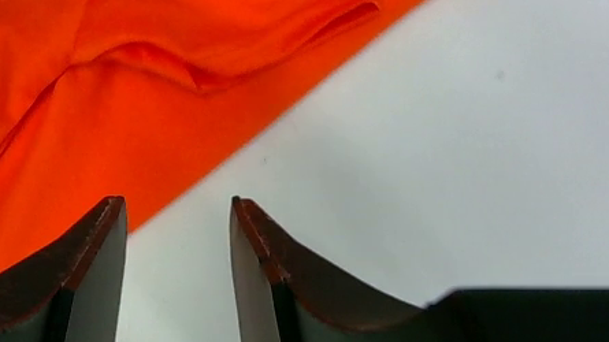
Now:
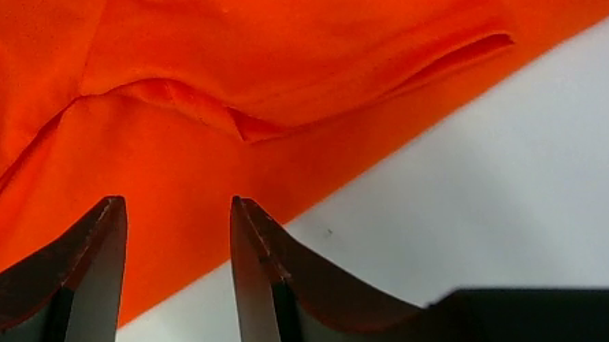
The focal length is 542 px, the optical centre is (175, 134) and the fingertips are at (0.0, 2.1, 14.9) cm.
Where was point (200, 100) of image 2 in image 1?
[165, 60]
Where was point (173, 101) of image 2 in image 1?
[145, 62]
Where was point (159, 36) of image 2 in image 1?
[132, 13]
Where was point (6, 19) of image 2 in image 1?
[9, 8]
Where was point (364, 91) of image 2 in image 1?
[281, 50]
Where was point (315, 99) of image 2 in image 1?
[247, 56]
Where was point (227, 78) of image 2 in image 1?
[184, 42]
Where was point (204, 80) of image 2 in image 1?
[168, 42]
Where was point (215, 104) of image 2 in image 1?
[176, 62]
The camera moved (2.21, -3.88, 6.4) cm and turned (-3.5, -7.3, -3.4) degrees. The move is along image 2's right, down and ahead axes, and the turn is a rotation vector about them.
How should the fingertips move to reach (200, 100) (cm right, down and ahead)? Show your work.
In image 1: (165, 60)
Lens distortion: small
With the camera's turn undone = (165, 60) rotated by (3.5, 7.3, 3.4) degrees = (240, 27)
Shift in y = 27 − 100 = -73 px
Pixels from centre = 27 − 134 = -107 px
Depth = (focal length × move down − pixels from centre × move ahead) ÷ shift = (542 × (-3.88) − (-107) × 6.4) ÷ (-73) = (-2102.96 − (-684.8)) ÷ (-73) = -1418.16 ÷ (-73) = 19.4 cm
Right of the camera = (x − centre x) × depth ÷ focal length = (200 − 175) × 19.4 ÷ 542 = 0.9 cm
Down from the camera = (y − centre y) × depth ÷ focal length = (100 − 134) × 19.4 ÷ 542 = -1.2 cm
Offset = (right, down, depth) − fingertips = (0.9, -1.2, 19.4) − (0.0, 2.1, 14.9) = (0.9, -3.3, 4.5) cm
If I closed now, would that point be between the fingertips? no
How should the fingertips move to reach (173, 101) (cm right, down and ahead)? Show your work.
In image 1: (145, 62)
Lens distortion: small
With the camera's turn undone = (145, 62) rotated by (3.5, 7.3, 3.4) degrees = (220, 28)
Shift in y = 28 − 101 = -73 px
Pixels from centre = 28 − 134 = -106 px
Depth = (focal length × move down − pixels from centre × move ahead) ÷ shift = (542 × (-3.88) − (-106) × 6.4) ÷ (-73) = (-2102.96 − (-678.4)) ÷ (-73) = -1424.56 ÷ (-73) = 19.5 cm
Right of the camera = (x − centre x) × depth ÷ focal length = (173 − 175) × 19.5 ÷ 542 = -0.1 cm
Down from the camera = (y − centre y) × depth ÷ focal length = (101 − 134) × 19.5 ÷ 542 = -1.2 cm
Offset = (right, down, depth) − fingertips = (-0.1, -1.2, 19.5) − (0.0, 2.1, 14.9) = (-0.1, -3.3, 4.6) cm
If I closed now, would that point be between the fingertips? no
